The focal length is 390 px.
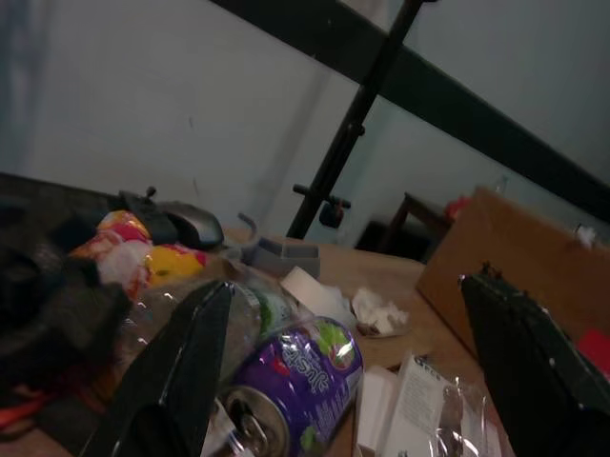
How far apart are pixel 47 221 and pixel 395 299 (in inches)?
17.16

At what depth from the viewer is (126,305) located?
0.19 m

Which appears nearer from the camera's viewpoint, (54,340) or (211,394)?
(211,394)

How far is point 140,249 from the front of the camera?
0.824ft

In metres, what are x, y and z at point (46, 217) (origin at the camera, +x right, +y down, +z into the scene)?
(-0.138, -0.005, 0.197)

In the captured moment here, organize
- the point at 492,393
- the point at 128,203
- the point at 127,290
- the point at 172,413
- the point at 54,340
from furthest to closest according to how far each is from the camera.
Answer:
the point at 128,203, the point at 127,290, the point at 54,340, the point at 492,393, the point at 172,413

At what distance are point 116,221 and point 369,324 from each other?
275 millimetres

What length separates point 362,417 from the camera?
0.863 feet

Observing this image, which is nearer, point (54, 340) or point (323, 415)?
point (54, 340)

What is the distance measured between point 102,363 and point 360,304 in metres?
0.30

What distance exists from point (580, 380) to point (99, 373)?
8.26 inches

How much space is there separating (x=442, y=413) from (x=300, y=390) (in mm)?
139

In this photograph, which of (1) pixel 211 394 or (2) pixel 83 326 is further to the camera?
(2) pixel 83 326

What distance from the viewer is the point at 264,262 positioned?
42.7 centimetres

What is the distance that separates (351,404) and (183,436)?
25.3cm

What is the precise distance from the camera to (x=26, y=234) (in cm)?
18.8

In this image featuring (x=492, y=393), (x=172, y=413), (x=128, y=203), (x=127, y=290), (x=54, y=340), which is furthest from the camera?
(x=128, y=203)

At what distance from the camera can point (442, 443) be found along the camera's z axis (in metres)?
0.27

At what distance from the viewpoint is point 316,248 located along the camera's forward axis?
18.39 inches

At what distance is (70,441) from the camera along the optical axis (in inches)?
7.17

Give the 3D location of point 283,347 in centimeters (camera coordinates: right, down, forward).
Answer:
(-1.7, 7.6, 23.9)

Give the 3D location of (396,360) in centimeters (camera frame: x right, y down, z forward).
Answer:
(8.4, 13.2, 37.5)

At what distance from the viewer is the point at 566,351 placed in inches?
2.74
